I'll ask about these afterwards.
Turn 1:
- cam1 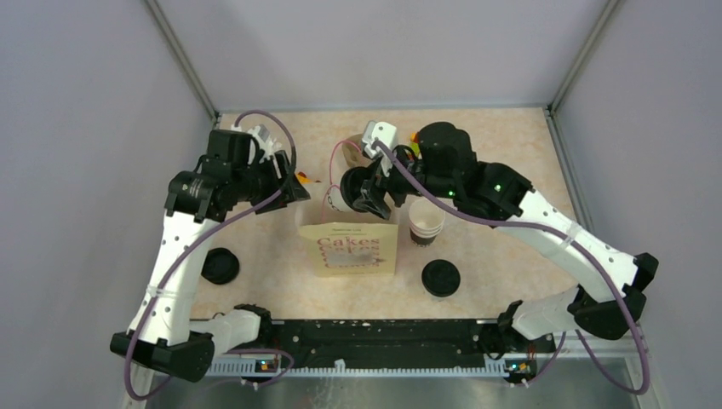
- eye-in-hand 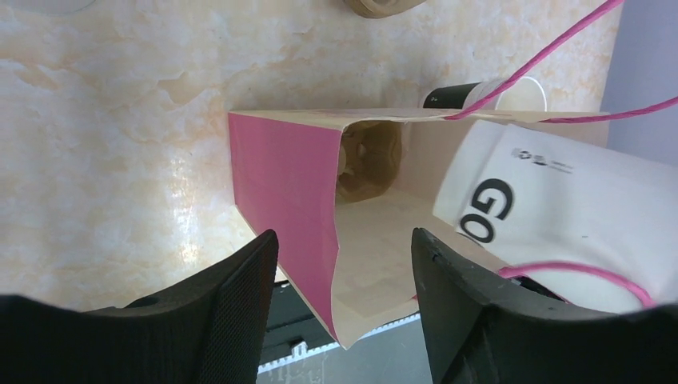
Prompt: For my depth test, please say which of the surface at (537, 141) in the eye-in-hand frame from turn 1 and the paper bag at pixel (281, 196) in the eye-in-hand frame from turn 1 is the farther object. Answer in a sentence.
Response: That would be the paper bag at pixel (281, 196) in the eye-in-hand frame from turn 1.

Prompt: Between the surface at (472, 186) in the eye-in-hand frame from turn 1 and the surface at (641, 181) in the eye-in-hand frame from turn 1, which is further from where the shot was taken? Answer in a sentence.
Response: I'd go with the surface at (472, 186) in the eye-in-hand frame from turn 1.

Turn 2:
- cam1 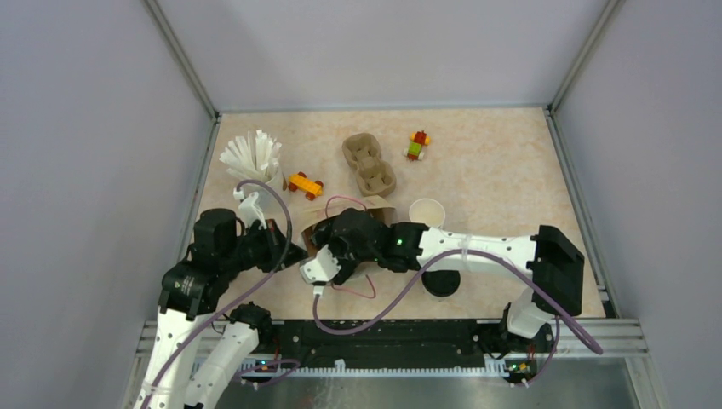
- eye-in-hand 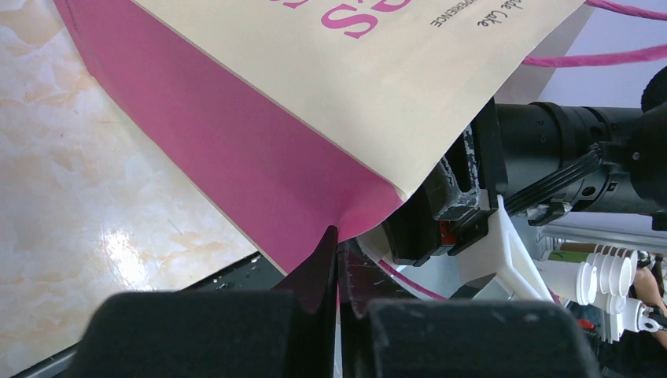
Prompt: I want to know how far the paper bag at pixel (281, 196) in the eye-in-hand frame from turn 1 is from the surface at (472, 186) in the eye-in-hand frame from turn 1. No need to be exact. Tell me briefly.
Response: Around 0.11 m, point to point.

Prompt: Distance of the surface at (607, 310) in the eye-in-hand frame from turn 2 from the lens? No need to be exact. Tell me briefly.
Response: Roughly 0.87 m from the viewpoint.

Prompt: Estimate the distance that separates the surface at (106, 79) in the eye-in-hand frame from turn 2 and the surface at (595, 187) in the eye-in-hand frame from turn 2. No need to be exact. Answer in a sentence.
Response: It comes to 0.31 m.

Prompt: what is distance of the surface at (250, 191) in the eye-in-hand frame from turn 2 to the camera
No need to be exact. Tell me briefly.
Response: About 0.16 m from the camera.

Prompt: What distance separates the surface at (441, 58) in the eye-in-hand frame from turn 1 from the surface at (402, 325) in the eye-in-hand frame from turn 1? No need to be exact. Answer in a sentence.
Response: That's roughly 0.43 m.

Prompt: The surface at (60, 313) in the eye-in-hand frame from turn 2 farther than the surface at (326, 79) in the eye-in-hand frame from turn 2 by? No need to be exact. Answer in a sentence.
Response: That's about 0.15 m.

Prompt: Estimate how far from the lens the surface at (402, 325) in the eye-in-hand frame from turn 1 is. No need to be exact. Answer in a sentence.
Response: It's 0.59 m away.

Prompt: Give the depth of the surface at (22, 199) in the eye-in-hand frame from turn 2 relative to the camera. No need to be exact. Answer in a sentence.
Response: The camera is 0.25 m from the surface at (22, 199) in the eye-in-hand frame from turn 2.

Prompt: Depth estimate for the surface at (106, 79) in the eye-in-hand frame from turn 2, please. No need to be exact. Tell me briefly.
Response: 0.25 m.

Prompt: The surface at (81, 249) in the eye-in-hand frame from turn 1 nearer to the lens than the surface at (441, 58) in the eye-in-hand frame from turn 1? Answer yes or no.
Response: Yes

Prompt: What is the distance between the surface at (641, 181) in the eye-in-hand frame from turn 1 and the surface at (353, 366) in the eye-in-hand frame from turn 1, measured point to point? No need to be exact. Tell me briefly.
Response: approx 0.52 m

